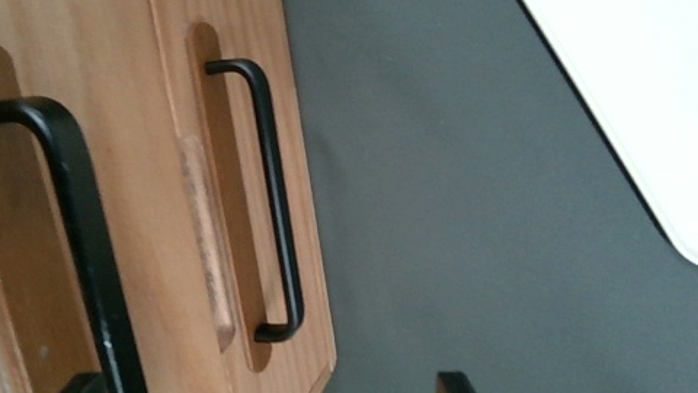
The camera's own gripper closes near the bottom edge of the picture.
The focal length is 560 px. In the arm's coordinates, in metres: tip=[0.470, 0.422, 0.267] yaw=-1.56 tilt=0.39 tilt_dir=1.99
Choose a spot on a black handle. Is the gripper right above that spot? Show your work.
Black handle: at (42, 115)
Going straight down, the gripper lands at: (427, 158)
Error right in the picture ≈ -0.073 m
Error up in the picture ≈ 0.071 m
Picture right, in the arm's axes = (cos(yaw), sin(yaw)) = (cos(-1.56), sin(-1.56)) = (0.011, -1.000)
Picture up, in the arm's axes = (-sin(yaw), cos(yaw)) = (1.000, 0.011)
Move = error right × picture right + error up × picture up = -0.073 × (0.011, -1.000) + 0.071 × (1.000, 0.011) = (0.070, 0.074) m
Target = tip + move = (0.470, 0.422) + (0.070, 0.074) = (0.540, 0.496) m
Length of the move = √(0.070² + 0.074²) = 0.102 m
Lined up (within 0.02 m)? 0.102 ≥ 0.02, so no
